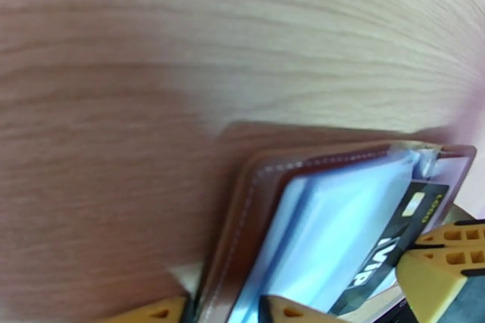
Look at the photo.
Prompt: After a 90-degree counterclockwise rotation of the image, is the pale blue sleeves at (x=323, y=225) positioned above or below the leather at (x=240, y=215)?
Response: Above.

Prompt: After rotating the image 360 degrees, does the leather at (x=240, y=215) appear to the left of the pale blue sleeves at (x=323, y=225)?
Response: Yes.

